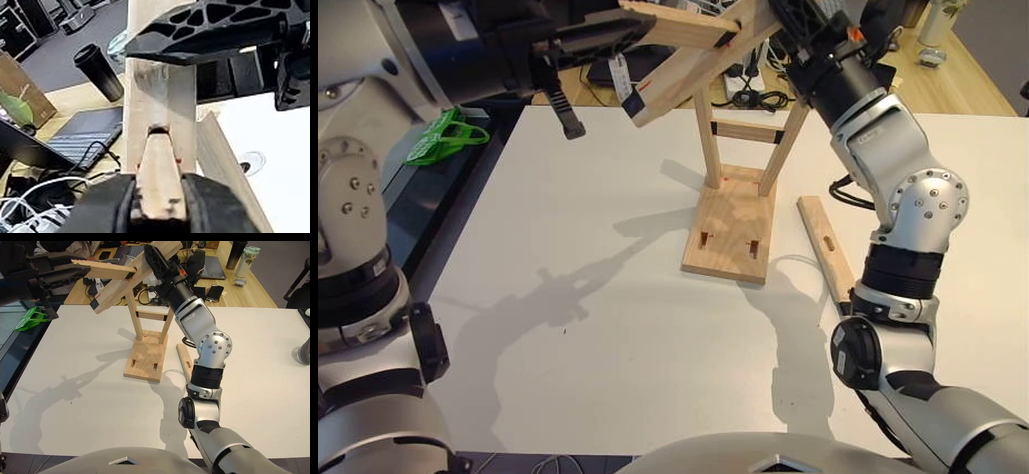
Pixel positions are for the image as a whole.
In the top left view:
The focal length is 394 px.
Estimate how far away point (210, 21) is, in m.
0.179
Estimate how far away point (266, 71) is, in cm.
21.3
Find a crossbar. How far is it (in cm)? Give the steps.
Location: (160, 178)
Edges: (136, 180), (180, 174)
Apparent size = √((180 − 136)² + (180 − 174)²) = 44 px
Real size ≈ 1.1 cm
Distance = focal length × real size ÷ apparent size = 394 × 1.1 ÷ 44 = 9.9 cm
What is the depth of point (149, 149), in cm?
11.4
